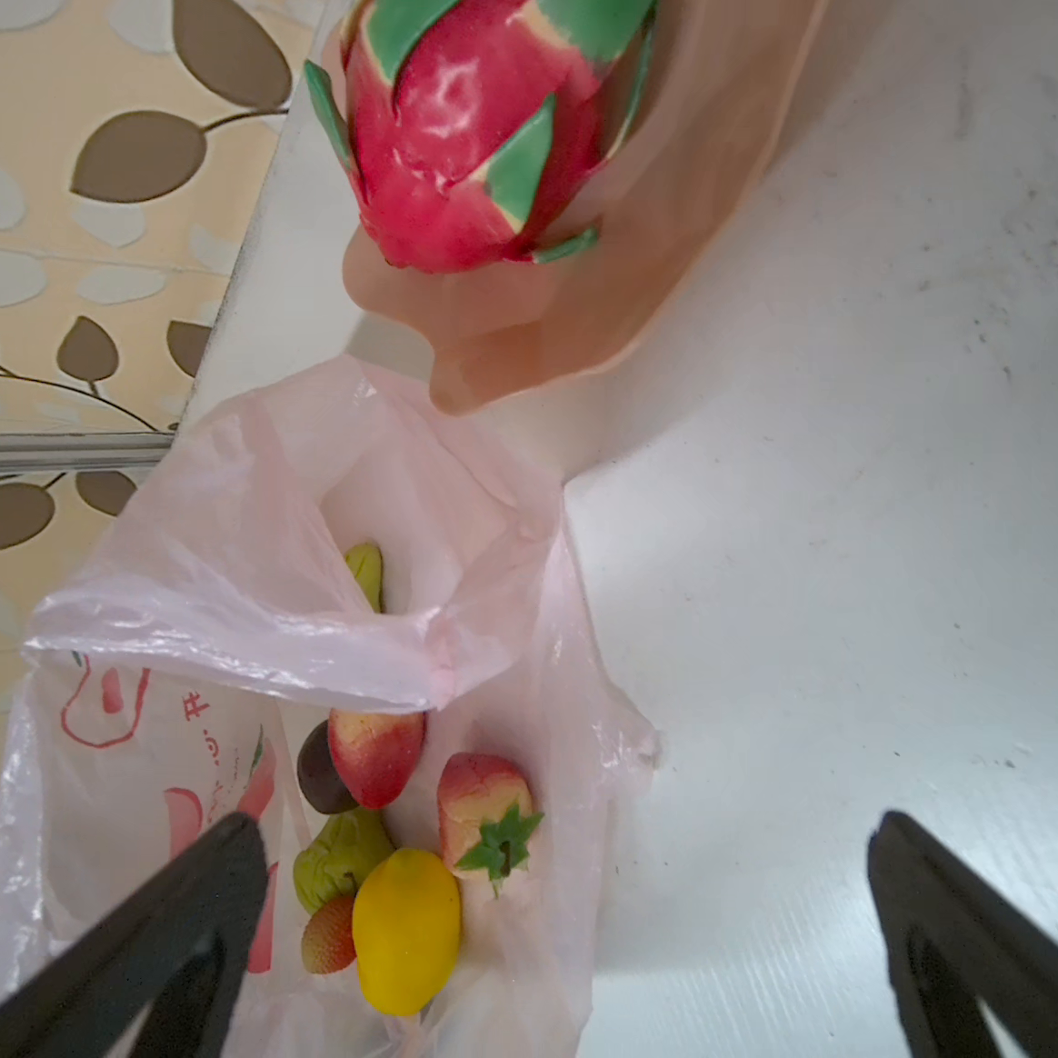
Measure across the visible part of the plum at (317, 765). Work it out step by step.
Physical span ≈ 5.1 cm
Edges: (307, 737), (335, 813)
Apparent span = √((335 − 307)² + (813 − 737)²) = 81 px
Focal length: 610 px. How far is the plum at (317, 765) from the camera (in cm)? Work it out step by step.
Distance = focal length × physical span ÷ apparent span = 610 × 5.1 ÷ 81 = 38.4 cm
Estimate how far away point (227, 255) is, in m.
0.620
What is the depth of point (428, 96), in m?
0.197
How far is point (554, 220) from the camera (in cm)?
25.8
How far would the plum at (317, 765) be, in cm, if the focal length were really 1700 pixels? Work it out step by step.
Distance = focal length × physical span ÷ apparent span = 1700 × 5.1 ÷ 81 = 107.0 cm
